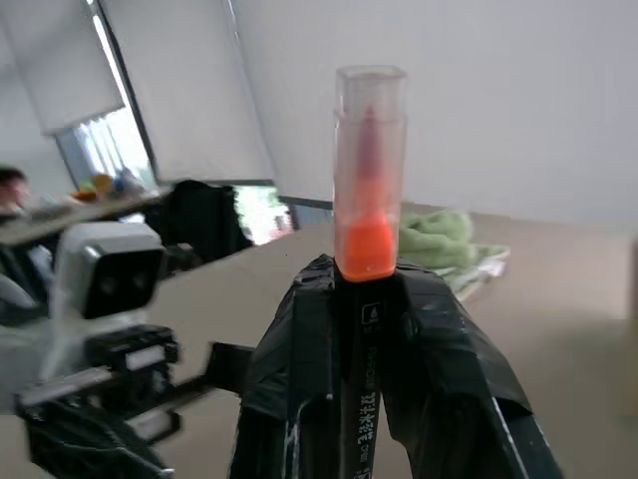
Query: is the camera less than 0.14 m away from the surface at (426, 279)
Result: Yes.
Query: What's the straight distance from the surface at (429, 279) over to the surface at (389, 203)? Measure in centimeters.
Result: 1.8 cm.
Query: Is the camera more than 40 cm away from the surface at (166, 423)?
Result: No.
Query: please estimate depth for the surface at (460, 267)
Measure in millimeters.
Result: 431 mm.
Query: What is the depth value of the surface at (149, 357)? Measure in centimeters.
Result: 20.3 cm.
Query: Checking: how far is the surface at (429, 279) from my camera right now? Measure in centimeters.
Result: 7.6 cm.
